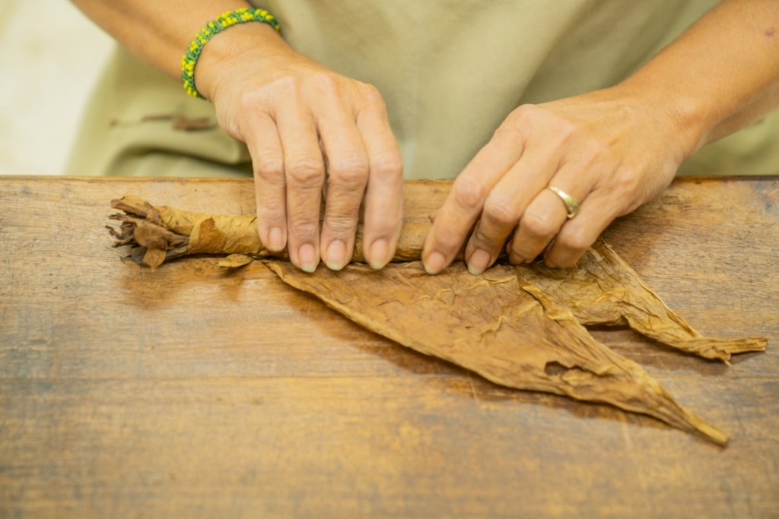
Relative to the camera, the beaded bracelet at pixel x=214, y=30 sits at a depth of 55.9 cm.
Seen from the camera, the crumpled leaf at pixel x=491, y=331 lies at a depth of 49.4 cm.
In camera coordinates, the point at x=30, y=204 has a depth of 53.2 cm.
